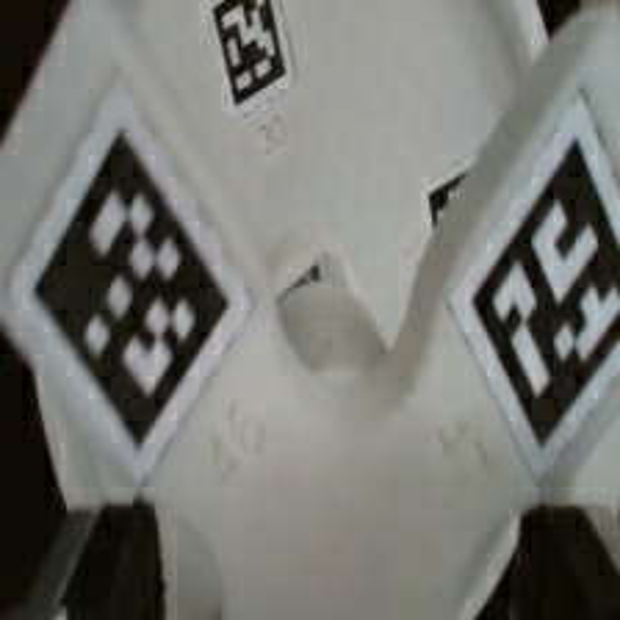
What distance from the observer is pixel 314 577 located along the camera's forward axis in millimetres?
71

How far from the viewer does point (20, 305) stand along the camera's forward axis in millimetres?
61

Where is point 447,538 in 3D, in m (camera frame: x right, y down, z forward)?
(0.022, 0.021, 0.071)

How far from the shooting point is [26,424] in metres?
0.18

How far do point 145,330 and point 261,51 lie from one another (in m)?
0.11

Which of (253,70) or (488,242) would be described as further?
(253,70)

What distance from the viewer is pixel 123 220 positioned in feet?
0.20

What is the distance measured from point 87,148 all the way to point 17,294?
0.051 feet

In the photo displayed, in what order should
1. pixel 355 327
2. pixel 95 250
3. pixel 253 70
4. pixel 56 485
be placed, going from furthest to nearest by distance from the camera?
pixel 56 485
pixel 253 70
pixel 355 327
pixel 95 250

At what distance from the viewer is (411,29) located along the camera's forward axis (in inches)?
6.29

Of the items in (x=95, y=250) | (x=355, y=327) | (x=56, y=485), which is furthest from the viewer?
(x=56, y=485)

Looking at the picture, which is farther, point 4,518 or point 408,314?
point 4,518

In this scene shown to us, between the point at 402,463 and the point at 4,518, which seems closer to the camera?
the point at 402,463

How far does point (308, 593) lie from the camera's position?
2.82 inches

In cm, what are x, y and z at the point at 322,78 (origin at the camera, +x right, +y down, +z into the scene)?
(0.3, -4.7, 16.1)

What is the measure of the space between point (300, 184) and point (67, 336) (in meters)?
0.11

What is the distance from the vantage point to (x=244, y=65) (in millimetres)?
158

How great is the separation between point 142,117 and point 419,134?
0.414 feet

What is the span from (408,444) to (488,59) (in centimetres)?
12.1

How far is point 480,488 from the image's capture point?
0.07m

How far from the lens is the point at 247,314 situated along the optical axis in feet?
0.21

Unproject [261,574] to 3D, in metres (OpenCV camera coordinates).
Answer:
(-0.009, 0.024, 0.071)

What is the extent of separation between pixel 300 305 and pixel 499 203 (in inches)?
1.96
